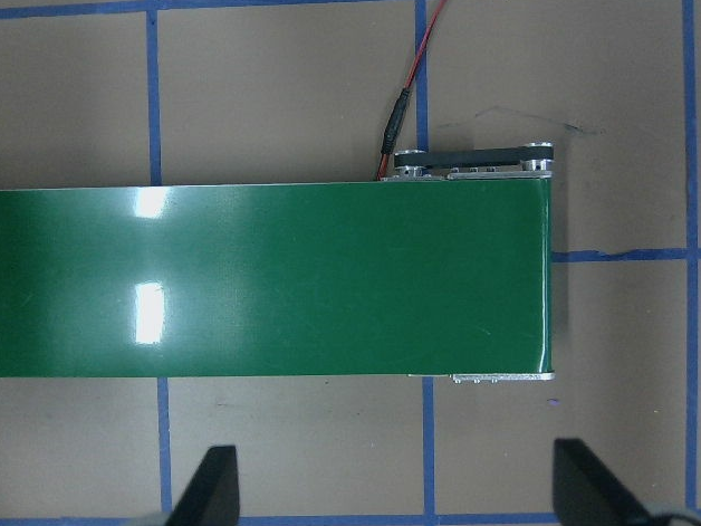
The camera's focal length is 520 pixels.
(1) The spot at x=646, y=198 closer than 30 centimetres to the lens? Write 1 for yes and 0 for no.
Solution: 0
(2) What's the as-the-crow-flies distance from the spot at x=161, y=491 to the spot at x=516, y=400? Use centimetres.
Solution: 33.6 centimetres.
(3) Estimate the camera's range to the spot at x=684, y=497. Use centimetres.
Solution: 46.4 centimetres.
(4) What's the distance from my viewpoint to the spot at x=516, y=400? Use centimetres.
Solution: 46.4 centimetres.
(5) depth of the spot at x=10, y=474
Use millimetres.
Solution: 483 millimetres.
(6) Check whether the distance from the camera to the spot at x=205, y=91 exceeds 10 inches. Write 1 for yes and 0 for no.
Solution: 1
